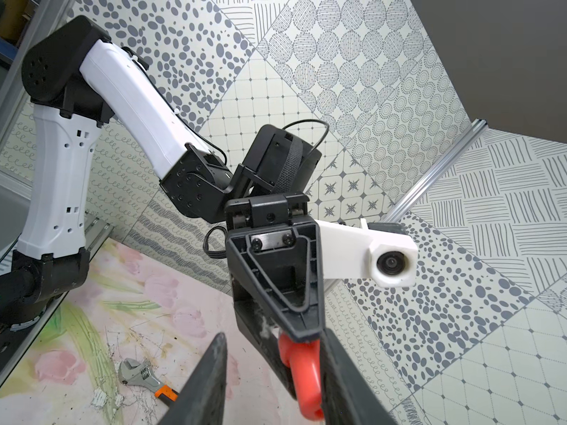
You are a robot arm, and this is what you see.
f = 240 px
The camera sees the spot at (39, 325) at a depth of 386 mm.
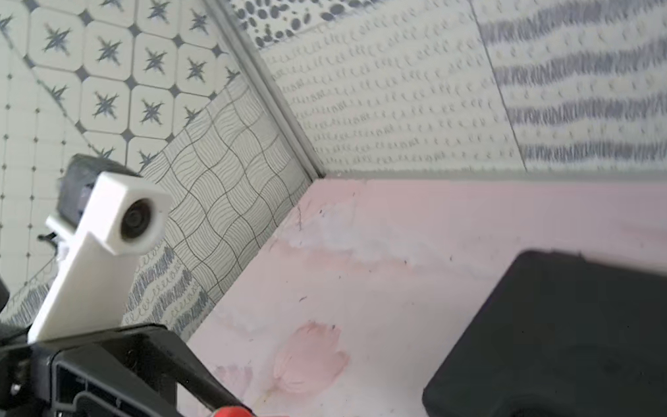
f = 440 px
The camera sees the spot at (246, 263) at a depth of 877 mm.
